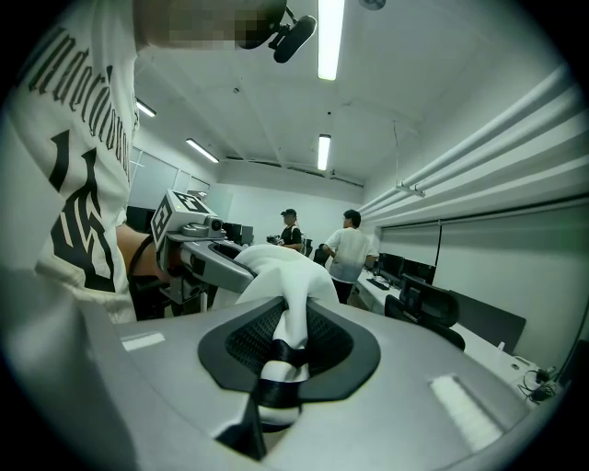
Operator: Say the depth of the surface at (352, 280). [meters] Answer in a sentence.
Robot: The depth of the surface at (352, 280) is 1.61 m.
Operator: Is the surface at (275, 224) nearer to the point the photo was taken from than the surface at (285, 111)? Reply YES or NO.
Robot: NO
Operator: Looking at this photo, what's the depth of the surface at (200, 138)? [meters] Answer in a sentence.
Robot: The depth at the surface at (200, 138) is 3.25 m.
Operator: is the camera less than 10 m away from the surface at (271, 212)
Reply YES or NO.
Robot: YES
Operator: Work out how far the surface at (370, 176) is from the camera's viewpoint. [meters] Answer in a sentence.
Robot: The surface at (370, 176) has a depth from the camera of 3.77 m.
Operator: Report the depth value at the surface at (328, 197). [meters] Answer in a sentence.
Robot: The surface at (328, 197) lies at roughly 4.35 m from the camera.
